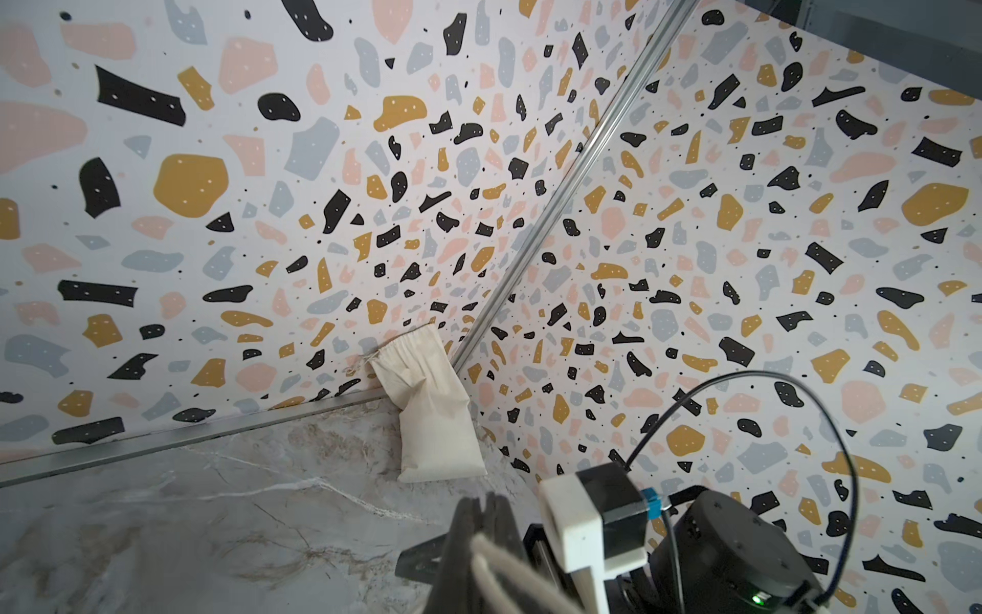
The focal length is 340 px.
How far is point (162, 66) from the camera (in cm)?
26.9
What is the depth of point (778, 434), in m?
0.610
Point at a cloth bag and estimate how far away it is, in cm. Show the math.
Position in the image: (441, 453)
Opposite edges: (400, 413), (468, 396)
Span in pixels = √((468 − 400)² + (413 − 396)²) = 70 px
Actual span ≈ 13.7 cm
Depth = focal length × actual span / span in pixels = 340 × 13.7 / 70 = 66.5 cm
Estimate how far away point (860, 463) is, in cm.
55.5
